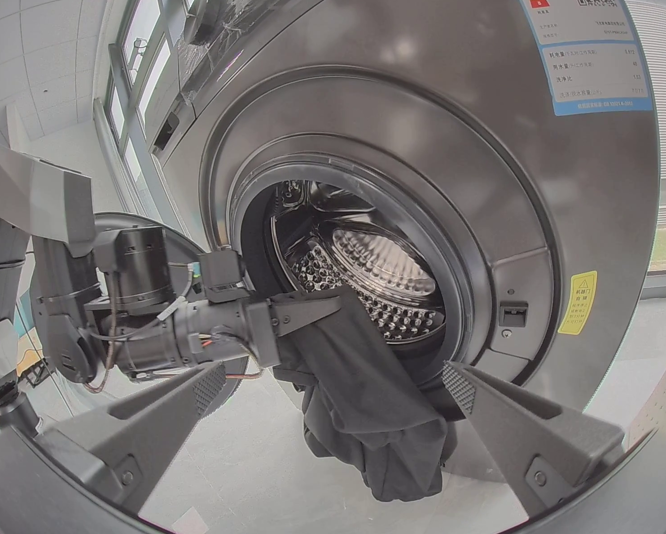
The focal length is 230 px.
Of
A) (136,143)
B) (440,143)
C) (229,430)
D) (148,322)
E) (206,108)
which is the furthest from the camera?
(136,143)

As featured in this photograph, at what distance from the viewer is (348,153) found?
16.7 cm

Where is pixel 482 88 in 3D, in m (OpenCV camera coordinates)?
(0.083, -0.096, 0.093)

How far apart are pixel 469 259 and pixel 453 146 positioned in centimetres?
8.3

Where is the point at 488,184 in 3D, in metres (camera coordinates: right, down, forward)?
(0.097, -0.050, 0.123)

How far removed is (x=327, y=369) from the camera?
8.42 inches

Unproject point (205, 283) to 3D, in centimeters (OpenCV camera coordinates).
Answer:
(-10.8, 1.6, 18.4)

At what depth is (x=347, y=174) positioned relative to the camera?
0.17 m

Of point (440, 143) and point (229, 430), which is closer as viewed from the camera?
point (440, 143)

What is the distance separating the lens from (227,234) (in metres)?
0.34

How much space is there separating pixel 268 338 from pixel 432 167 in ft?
0.55

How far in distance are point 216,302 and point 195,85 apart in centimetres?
24.0

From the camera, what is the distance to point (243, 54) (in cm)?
14.6

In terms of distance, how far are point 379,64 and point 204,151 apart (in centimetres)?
24.1

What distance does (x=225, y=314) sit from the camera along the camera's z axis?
179 mm

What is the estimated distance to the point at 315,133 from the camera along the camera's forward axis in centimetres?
17.0

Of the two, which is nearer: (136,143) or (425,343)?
(425,343)

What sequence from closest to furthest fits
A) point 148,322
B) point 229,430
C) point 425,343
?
point 148,322 → point 425,343 → point 229,430

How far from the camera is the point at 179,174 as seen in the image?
31.8 centimetres

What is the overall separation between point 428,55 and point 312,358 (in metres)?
0.25

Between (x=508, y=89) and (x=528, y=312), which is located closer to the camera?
(x=508, y=89)

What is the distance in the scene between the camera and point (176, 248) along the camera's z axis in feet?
1.07

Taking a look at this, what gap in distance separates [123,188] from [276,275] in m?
3.48
